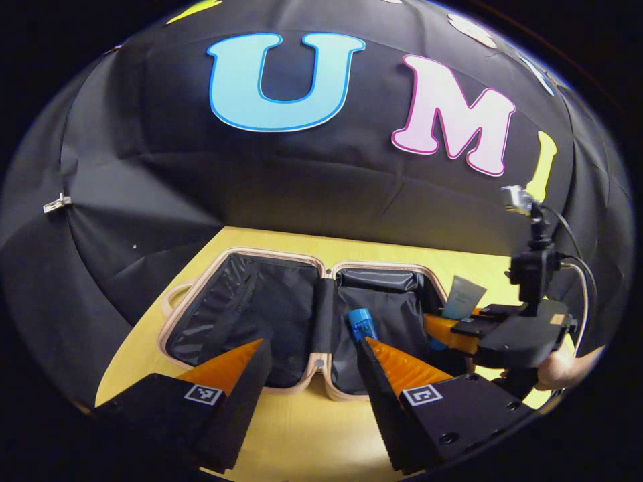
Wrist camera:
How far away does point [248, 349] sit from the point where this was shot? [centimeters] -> 11.7cm from the camera.
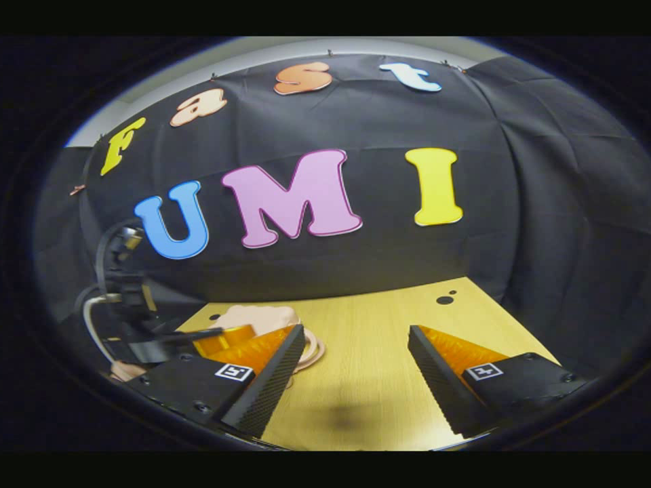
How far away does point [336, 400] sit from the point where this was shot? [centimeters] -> 28.8cm from the camera.
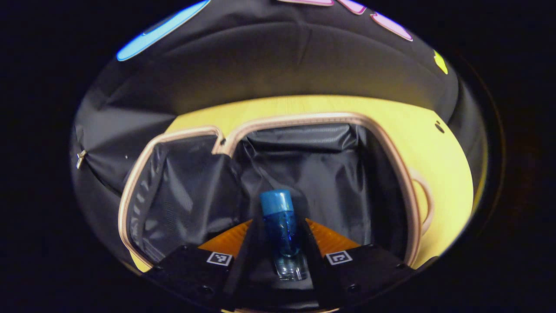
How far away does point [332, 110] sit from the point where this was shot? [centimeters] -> 33.2cm from the camera.
